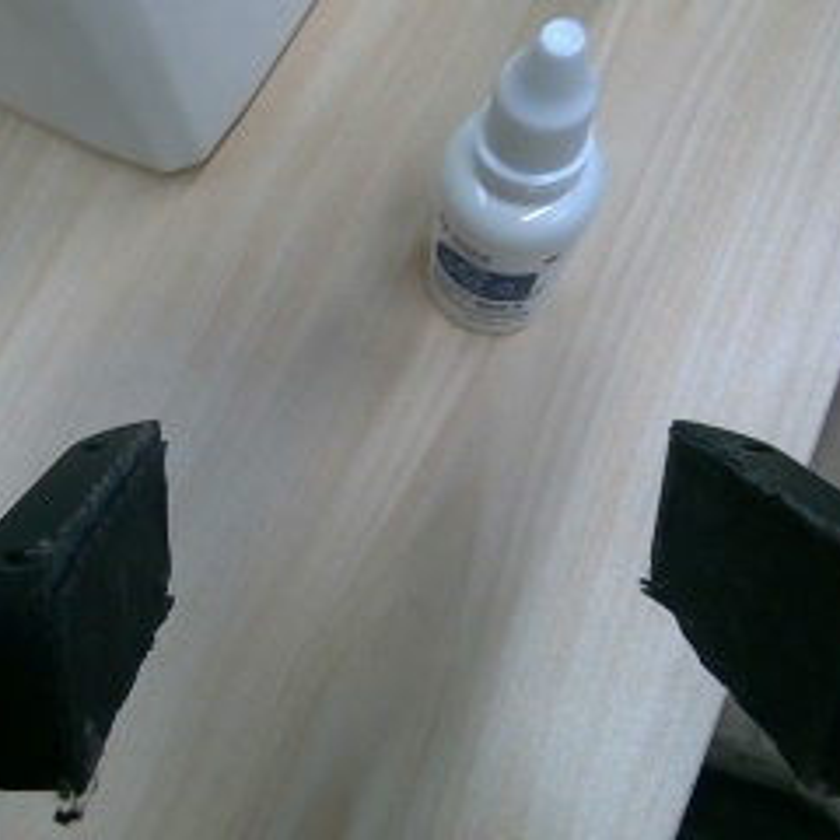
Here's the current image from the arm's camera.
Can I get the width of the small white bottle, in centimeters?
2.9 cm

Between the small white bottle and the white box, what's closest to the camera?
the small white bottle

